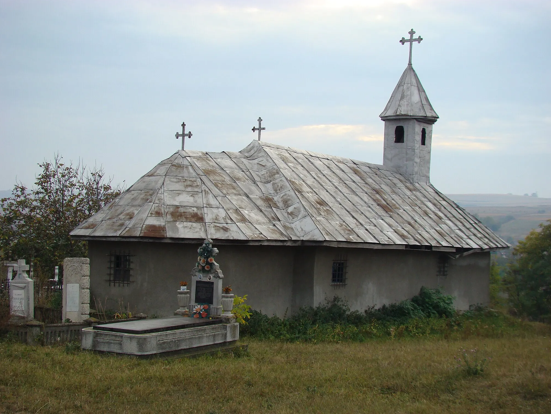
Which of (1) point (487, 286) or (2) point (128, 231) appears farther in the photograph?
(1) point (487, 286)

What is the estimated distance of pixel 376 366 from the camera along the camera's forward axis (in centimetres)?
1210

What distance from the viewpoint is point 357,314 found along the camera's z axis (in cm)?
1765

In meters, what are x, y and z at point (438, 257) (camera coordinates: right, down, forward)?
(5.66, 1.74, 22.02)

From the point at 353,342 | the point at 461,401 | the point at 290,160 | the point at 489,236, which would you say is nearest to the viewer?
the point at 461,401

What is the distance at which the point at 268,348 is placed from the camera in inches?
531

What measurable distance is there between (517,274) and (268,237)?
76.7 ft

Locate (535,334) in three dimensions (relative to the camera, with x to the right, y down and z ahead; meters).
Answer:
(7.33, 3.58, 17.84)

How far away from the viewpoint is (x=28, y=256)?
22641mm

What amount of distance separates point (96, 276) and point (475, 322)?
11.2 m

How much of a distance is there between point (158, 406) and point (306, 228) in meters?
8.32

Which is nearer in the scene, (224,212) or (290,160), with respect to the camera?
(224,212)

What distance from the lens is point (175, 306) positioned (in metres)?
15.3

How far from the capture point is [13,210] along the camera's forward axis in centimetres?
2293

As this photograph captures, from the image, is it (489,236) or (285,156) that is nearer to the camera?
(285,156)

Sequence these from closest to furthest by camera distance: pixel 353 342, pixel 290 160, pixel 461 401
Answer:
pixel 461 401, pixel 353 342, pixel 290 160

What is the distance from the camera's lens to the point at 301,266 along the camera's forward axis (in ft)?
56.0

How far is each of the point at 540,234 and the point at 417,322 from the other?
1858 cm

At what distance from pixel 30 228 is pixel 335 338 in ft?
42.9

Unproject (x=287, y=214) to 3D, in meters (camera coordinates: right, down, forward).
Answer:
(0.34, 0.19, 17.34)

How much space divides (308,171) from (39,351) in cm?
1103

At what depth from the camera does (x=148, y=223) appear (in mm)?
15010

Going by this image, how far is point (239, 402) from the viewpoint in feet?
31.0
